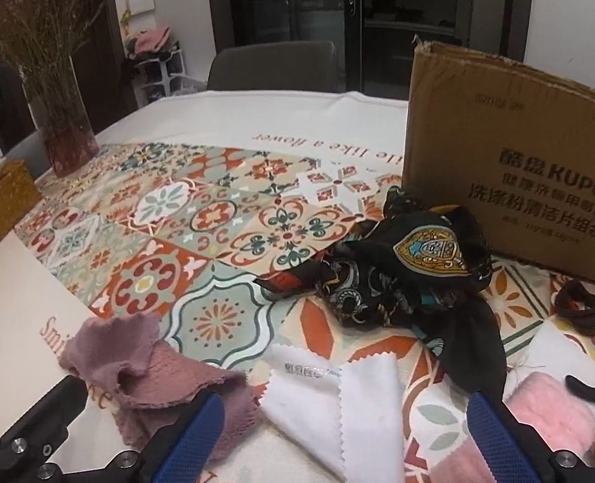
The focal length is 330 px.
The straight-line distance between the black patterned scarf @ (404, 274) and the spot at pixel (143, 386) is 16.4 centimeters.
Relative to the camera, the black patterned scarf @ (404, 274) sits at a depth of 17.5 centimeters.
Comparing the spot at pixel (205, 274) with the cardboard box @ (541, 158), the object at greater depth is the spot at pixel (205, 274).
The camera's distance to the white cloth @ (356, 411) comes out to 15.3 centimeters.
A string stretched from the white cloth @ (356, 411) to the cardboard box @ (541, 158) would measure 20.2 centimeters.
Comparing the spot at pixel (211, 361) and the spot at pixel (321, 417), the smaller distance from the camera belongs to the spot at pixel (321, 417).
The estimated distance from the spot at pixel (205, 274) to the spot at pixel (409, 111) is 20.0 centimeters.
